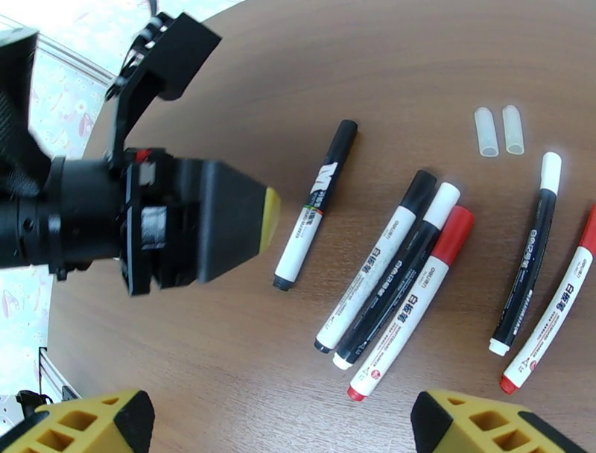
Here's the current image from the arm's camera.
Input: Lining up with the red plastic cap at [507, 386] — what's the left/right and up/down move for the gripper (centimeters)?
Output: Move 13.2 cm to the right and 5.4 cm down to align with the red plastic cap at [507, 386].
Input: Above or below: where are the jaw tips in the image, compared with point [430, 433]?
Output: The jaw tips appear above point [430, 433] in the image.
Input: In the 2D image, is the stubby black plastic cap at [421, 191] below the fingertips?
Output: No.
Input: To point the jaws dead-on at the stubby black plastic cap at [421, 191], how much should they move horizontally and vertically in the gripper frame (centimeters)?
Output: 8.6 cm to the right and 3.0 cm up.
